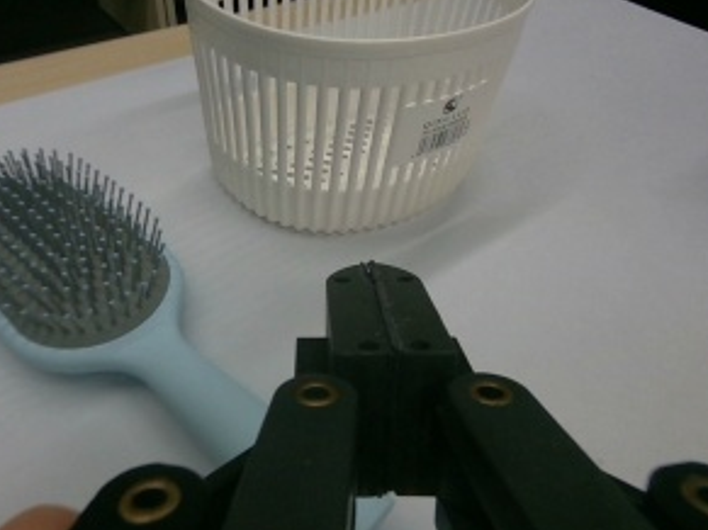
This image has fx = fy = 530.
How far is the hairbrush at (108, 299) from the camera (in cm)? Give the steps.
True span ≈ 6.9 cm
Endpoints: (37, 364), (165, 248)
Span in the image = √((165 − 37)² + (364 − 248)²) = 173 px
Depth = focal length × true span / span in the image = 530 × 6.9 / 173 = 21.1 cm
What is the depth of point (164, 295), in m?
0.218
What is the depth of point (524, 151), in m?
0.344
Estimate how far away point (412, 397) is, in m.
0.081
